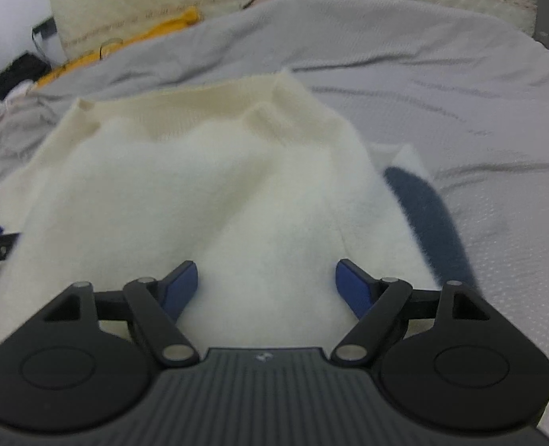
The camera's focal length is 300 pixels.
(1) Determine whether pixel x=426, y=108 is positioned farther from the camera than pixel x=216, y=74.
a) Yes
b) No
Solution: b
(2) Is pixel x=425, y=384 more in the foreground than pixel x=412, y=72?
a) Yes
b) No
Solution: a
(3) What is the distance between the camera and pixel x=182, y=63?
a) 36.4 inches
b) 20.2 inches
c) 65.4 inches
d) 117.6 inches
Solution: b
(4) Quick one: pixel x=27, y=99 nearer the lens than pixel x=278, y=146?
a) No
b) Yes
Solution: a
